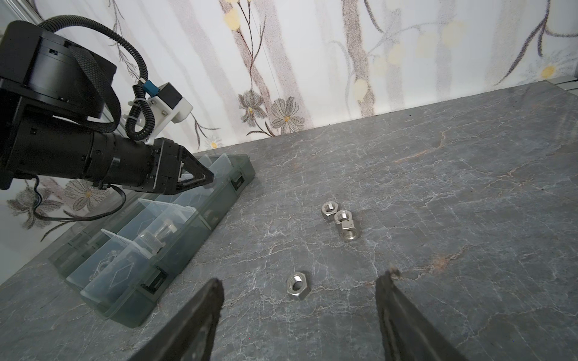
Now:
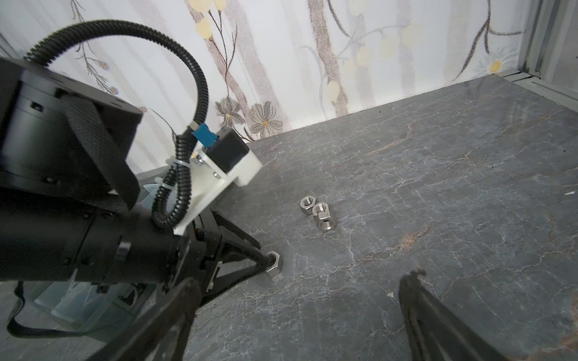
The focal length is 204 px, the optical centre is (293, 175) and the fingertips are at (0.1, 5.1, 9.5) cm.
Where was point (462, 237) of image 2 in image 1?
[503, 267]
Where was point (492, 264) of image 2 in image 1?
[539, 303]
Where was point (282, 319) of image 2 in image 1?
[299, 330]
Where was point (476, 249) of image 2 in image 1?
[520, 283]
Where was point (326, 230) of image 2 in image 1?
[348, 240]
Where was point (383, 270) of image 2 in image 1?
[411, 292]
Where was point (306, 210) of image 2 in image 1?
[327, 216]
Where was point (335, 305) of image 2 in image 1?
[356, 323]
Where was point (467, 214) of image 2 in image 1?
[510, 240]
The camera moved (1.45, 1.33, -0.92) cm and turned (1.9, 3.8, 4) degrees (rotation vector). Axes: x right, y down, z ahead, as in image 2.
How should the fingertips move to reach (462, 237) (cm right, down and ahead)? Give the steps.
In image 1: (503, 267)
Lens distortion: small
Corrected for the turn = (503, 267) rotated by (-1.9, -3.8, -4) degrees = (485, 255)
Shift in x = 485 - 462 = 23 px
Pixels from centre = 485 - 293 = 192 px
Depth = (focal length * move right - pixels from centre * move ahead) / shift = (204 * 1.45 - 192 * (-0.92)) / 23 = (295.8 - (-176.64)) / 23 = 472.44 / 23 = 20.5 cm
Right of the camera ~ 17.0 cm
Down from the camera ~ 5.9 cm
Offset = (right, down, depth) - fingertips = (17.0, 5.9, 20.5) - (0.1, 5.1, 9.5) = (16.9, 0.8, 11.0) cm
Would closing now pinch that exact spot? no
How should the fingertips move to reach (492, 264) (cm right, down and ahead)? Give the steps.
In image 1: (539, 303)
Lens distortion: small
Corrected for the turn = (539, 303) rotated by (-1.9, -3.8, -4) degrees = (520, 286)
Shift in x = 520 - 492 = 28 px
Pixels from centre = 520 - 293 = 227 px
Depth = (focal length * move right - pixels from centre * move ahead) / shift = (204 * 1.45 - 227 * (-0.92)) / 28 = (295.8 - (-208.84)) / 28 = 504.64 / 28 = 18.0 cm
Right of the camera ~ 17.5 cm
Down from the camera ~ 7.4 cm
Offset = (right, down, depth) - fingertips = (17.5, 7.4, 18.0) - (0.1, 5.1, 9.5) = (17.4, 2.3, 8.5) cm
Would closing now pinch that exact spot? no
